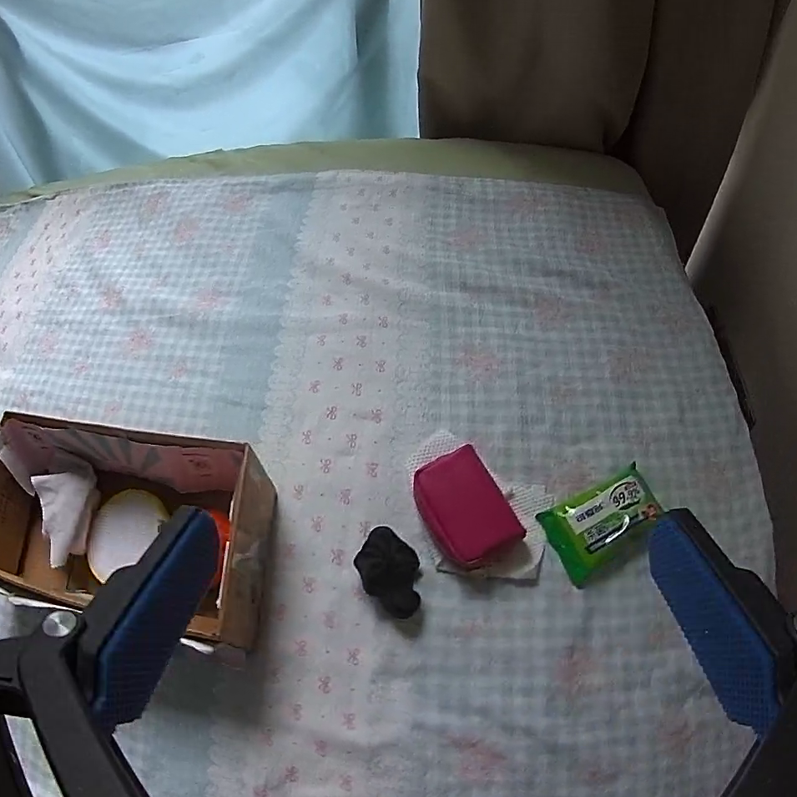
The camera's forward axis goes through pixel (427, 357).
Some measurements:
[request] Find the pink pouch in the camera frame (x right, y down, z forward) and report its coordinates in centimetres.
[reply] (3.4, 12.6, 43.1)
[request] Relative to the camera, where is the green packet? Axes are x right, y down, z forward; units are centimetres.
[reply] (14.9, 14.2, 43.2)
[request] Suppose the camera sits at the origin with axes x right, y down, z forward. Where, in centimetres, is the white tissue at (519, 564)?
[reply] (8.2, 17.6, 43.6)
